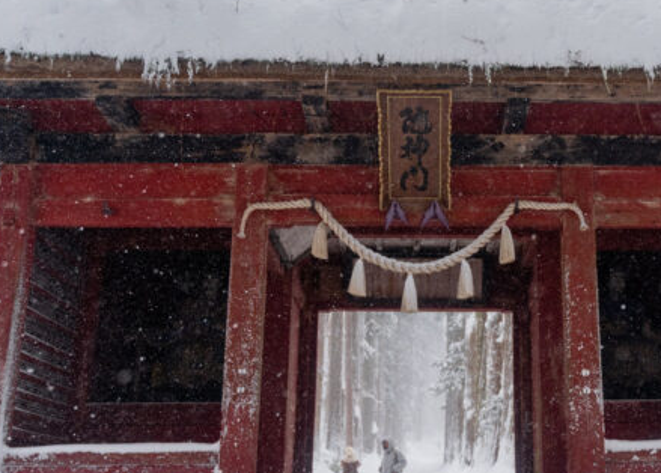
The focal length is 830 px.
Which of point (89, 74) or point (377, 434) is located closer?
point (89, 74)

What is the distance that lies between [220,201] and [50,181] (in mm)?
1542

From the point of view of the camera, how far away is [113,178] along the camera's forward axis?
7.49 m

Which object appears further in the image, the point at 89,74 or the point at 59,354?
the point at 59,354

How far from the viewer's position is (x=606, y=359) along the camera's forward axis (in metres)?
9.35

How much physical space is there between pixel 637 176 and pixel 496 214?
1.32 meters

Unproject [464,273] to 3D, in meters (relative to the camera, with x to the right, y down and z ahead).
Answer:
(1.15, 0.31, 7.09)

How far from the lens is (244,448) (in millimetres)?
6716

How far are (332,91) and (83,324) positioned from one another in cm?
460

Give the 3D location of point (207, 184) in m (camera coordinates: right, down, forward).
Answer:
(-1.07, -0.46, 7.37)

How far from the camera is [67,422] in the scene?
899 centimetres

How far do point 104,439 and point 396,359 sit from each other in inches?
1400

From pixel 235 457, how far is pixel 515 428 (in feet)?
16.4

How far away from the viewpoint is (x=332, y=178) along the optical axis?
7.30 meters

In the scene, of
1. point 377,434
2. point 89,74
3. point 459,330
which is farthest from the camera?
point 377,434

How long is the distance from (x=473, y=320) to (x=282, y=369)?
14906 mm

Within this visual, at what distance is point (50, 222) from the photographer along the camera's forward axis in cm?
754

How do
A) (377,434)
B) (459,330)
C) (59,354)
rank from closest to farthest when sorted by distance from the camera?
(59,354), (459,330), (377,434)

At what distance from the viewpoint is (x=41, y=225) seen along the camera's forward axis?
7.52m

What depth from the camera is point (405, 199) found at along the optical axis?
693cm

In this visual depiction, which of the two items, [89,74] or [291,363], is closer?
[89,74]

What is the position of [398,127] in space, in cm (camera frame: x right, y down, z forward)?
(54, -87, 657)

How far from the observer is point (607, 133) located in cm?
717
